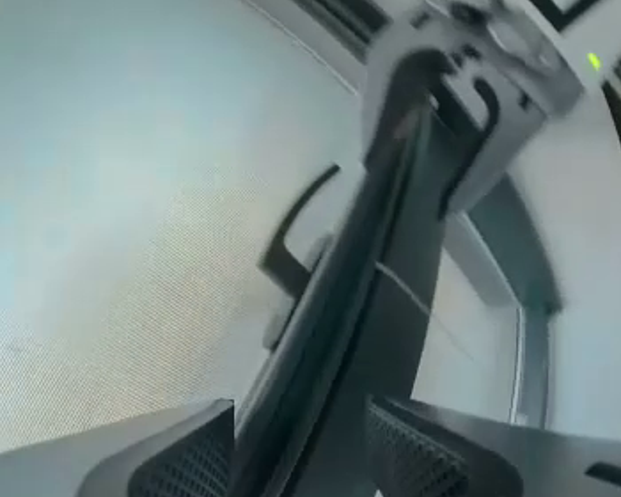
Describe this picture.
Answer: A tilted, slightly blurry close-up shows two dark textured gripper pads in front of a long dark grey bar with a curved handle-like piece, beside a large pale panel and white surfaces.
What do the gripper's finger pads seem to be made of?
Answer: They look like dark, textured rubber or soft plastic.
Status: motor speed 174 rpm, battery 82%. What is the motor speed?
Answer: The motor speed is 174 rpm.
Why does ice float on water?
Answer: Ice floats because it is less dense than liquid water.
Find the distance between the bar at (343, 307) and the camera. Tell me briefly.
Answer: It's roughly 177 mm from the lens.
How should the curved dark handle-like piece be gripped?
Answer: Gently, around its curved part.
